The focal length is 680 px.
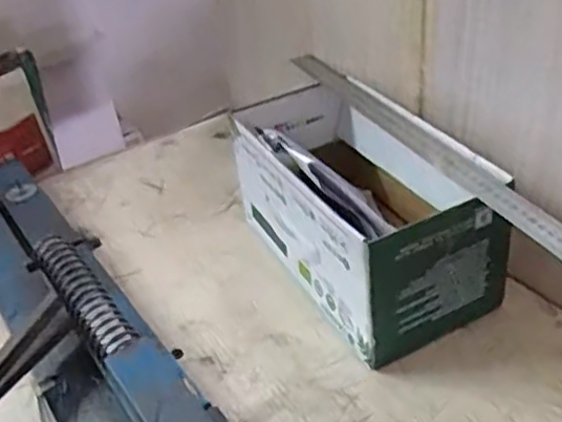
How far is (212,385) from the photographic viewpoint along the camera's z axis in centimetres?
59.7

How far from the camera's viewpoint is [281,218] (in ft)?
2.188

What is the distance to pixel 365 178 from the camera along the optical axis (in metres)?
0.787

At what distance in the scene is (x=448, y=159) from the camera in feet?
1.889

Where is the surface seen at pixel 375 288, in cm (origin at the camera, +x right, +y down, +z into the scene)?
(7.5, 6.1, 52.9)

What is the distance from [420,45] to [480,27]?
0.075 meters

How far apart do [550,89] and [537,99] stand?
0.68 inches

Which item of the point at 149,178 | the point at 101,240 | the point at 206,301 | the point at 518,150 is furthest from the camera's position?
the point at 149,178

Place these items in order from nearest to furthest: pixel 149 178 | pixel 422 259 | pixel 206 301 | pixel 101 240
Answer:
pixel 422 259, pixel 206 301, pixel 101 240, pixel 149 178

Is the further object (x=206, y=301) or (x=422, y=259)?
(x=206, y=301)

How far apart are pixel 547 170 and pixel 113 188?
1.774ft

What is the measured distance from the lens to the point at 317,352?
2.014ft

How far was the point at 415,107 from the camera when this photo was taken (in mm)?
684

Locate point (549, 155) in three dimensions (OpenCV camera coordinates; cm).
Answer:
(23.2, -4.8, 57.6)

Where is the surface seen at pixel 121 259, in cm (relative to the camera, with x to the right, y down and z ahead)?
(-17.9, 5.5, 76.6)

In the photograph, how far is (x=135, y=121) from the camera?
1483 mm

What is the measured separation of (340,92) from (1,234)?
0.402 meters

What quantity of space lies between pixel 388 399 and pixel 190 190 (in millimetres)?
407

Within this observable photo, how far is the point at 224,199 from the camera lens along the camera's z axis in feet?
2.722

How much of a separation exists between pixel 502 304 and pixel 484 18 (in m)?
0.258

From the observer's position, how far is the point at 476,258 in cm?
56.5

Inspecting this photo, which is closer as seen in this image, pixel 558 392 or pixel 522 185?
pixel 558 392
